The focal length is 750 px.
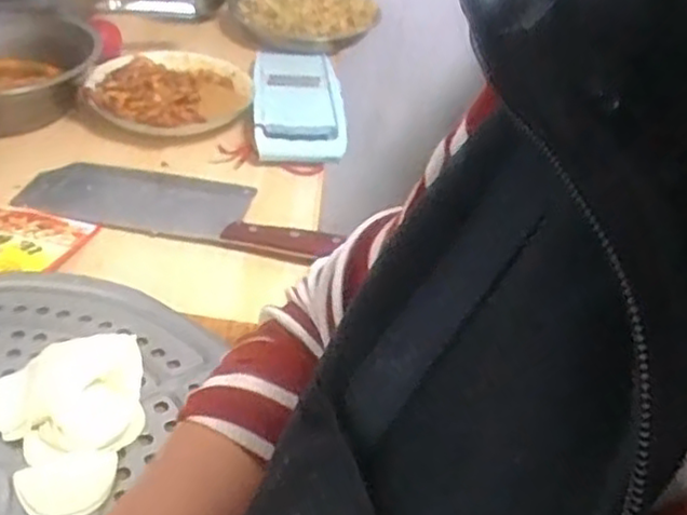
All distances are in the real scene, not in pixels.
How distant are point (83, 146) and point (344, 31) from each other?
423mm

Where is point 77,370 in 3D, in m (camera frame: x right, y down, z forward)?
(-0.177, 0.075, 0.495)

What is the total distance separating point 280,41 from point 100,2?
0.241m

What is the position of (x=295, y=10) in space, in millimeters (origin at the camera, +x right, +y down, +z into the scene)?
(-67, -344, 1050)

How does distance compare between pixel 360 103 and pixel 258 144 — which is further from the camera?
pixel 360 103

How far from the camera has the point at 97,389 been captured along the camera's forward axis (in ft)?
1.604

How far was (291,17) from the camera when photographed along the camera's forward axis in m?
1.049

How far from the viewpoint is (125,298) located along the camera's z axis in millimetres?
597

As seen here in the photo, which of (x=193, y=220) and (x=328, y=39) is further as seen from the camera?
(x=328, y=39)

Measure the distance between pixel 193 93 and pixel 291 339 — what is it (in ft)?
1.960

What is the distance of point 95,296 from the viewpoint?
0.592 meters

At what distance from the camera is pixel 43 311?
57.3 cm

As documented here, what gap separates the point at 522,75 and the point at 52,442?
15.63 inches

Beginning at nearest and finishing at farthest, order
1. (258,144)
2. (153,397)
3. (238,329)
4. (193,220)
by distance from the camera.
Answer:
(153,397) → (238,329) → (193,220) → (258,144)

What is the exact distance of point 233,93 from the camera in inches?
35.44

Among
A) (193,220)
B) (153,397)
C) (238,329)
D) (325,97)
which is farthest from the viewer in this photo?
(325,97)

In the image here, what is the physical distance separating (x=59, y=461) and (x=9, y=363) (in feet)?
0.361

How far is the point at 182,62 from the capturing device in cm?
95.1

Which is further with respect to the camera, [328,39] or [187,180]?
[328,39]

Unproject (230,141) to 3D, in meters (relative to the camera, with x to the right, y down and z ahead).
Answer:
(-0.131, -0.134, 0.874)

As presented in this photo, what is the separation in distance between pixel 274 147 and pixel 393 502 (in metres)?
0.656

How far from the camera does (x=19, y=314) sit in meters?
0.568

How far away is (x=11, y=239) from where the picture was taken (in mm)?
652
